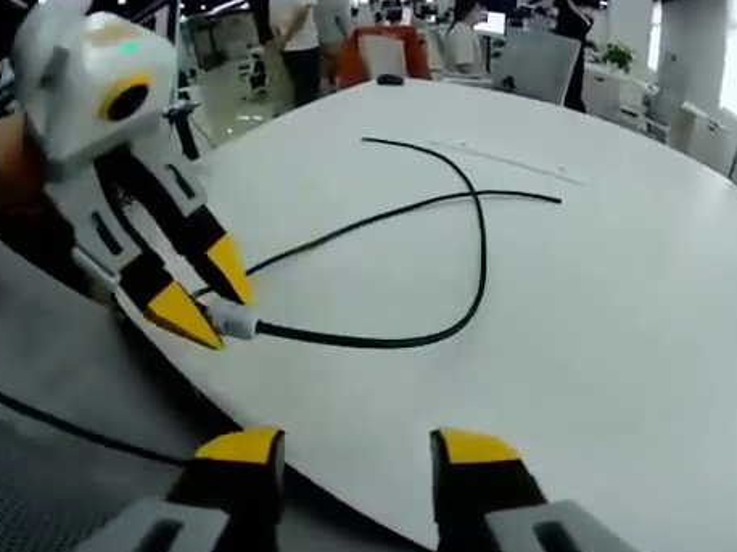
Q: I want to know how far the surface at (631, 271) is from the surface at (224, 448). In mm, please.
A: about 458 mm
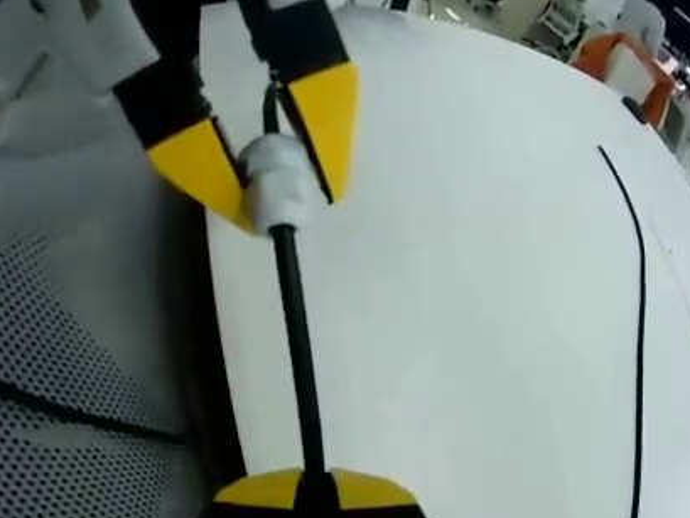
Q: I want to know how far the surface at (463, 420) is from the surface at (390, 250). In mm, please.
A: about 117 mm
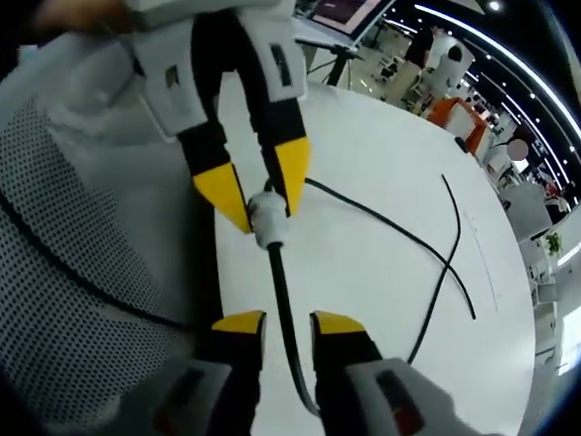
Q: I want to know how far the surface at (340, 230) is from the surface at (223, 286). In mm, please.
A: about 157 mm
